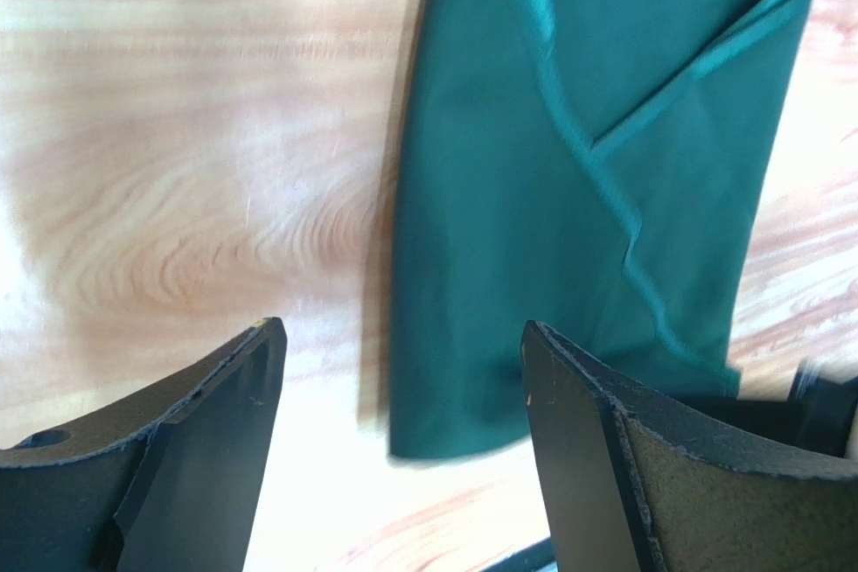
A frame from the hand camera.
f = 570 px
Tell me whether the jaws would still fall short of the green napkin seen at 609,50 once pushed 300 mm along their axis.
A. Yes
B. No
B. No
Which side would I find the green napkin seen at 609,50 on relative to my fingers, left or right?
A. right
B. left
A. right
